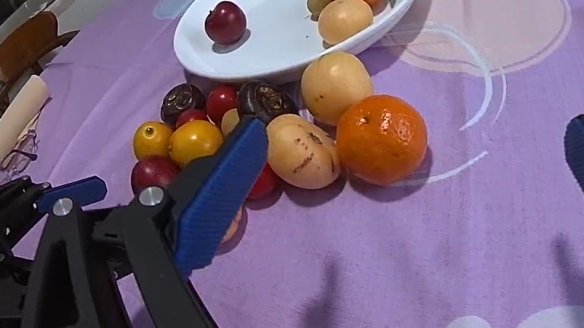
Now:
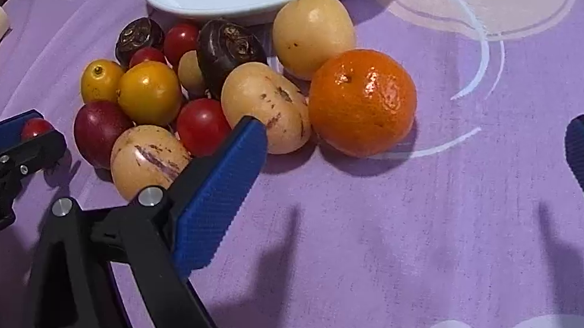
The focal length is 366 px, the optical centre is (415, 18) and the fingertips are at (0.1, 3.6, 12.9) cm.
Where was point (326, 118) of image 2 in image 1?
[351, 154]
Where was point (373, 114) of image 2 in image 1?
[389, 147]
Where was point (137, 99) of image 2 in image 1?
[188, 152]
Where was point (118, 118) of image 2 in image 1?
[171, 169]
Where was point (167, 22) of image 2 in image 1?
[206, 86]
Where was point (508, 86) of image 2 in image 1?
[510, 114]
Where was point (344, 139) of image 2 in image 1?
[367, 170]
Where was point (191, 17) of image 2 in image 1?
[228, 80]
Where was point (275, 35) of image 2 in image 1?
[304, 90]
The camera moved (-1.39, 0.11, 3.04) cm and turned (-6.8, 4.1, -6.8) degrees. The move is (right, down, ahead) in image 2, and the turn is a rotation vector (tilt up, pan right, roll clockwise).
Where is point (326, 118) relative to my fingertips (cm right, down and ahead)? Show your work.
Match in image 1: (351, 154)
Lens distortion: too large to triangulate
Depth by eye ≈ 14.3 cm
Right of the camera ≈ -3.6 cm
Down from the camera ≈ 4.1 cm
Offset = (right, down, depth) - fingertips = (-3.6, 4.1, 14.3) - (0.1, 3.6, 12.9) = (-3.7, 0.5, 1.4) cm
Between the fingers? maybe
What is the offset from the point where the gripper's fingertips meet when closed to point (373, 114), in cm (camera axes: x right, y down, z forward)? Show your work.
Match in image 1: (389, 147)
Lens distortion: small
Corrected for the turn = (389, 147) rotated by (6.8, -4.1, 6.8) degrees = (352, 96)
Parallax in x = 352 - 373 = -21 px
Pixels from centre = 352 - 415 = -63 px
Depth = (focal length × move right - pixels from centre × move ahead) / parallax = (366 × (-1.39) - (-63) × 3.04) / (-21) = (-508.74 - (-191.52)) / (-21) = -317.22 / (-21) = 15.1 cm
Right of the camera ≈ -1.8 cm
Down from the camera ≈ 4.1 cm
Offset = (right, down, depth) - fingertips = (-1.8, 4.1, 15.1) - (0.1, 3.6, 12.9) = (-1.9, 0.5, 2.2) cm
Between the fingers? no
